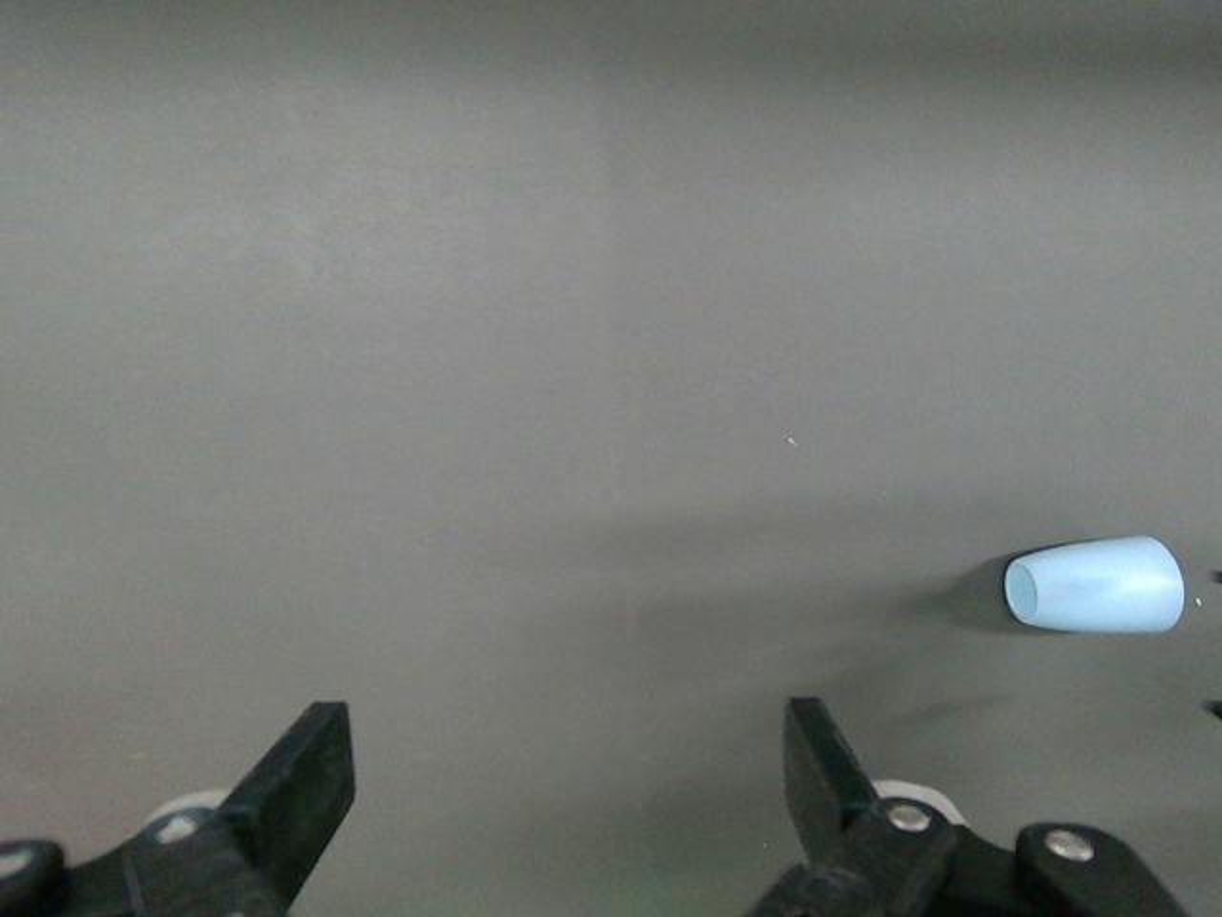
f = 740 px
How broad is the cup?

Approximately 7.2 cm

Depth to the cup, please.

Approximately 56.7 cm

